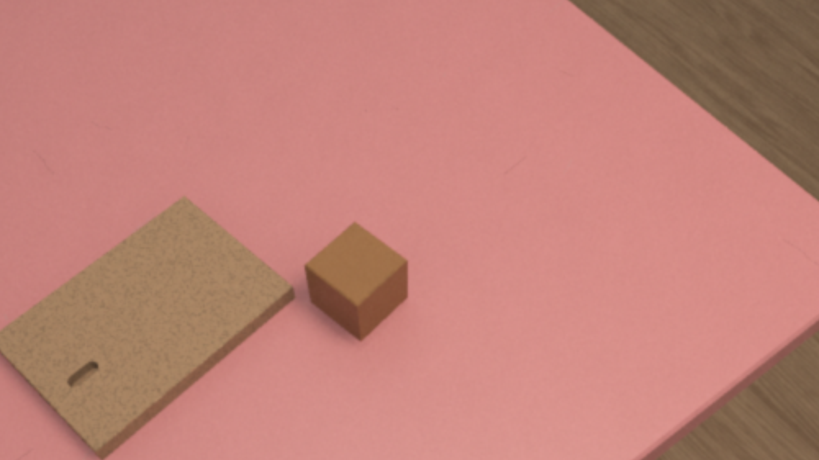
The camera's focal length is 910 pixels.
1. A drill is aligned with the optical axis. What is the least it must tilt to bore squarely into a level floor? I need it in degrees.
36
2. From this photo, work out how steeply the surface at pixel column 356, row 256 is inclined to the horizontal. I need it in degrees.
0
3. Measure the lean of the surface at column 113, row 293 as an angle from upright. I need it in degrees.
90
